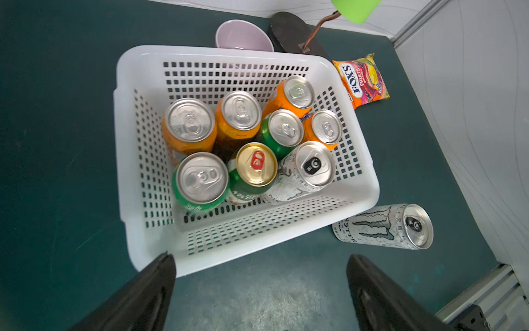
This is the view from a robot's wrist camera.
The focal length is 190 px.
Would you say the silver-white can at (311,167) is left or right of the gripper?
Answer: The answer is right.
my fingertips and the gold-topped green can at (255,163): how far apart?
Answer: 14.1 centimetres away.
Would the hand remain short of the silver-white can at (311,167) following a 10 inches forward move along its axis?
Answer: No.
